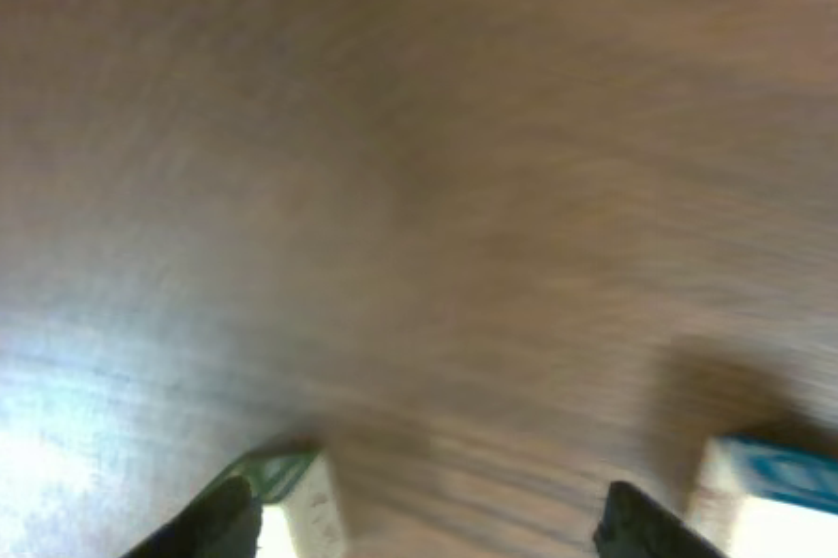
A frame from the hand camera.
Shift the hand to face the block at (788,511): how much over and up or down? Round it. -> 8 centimeters to the right, 2 centimeters down
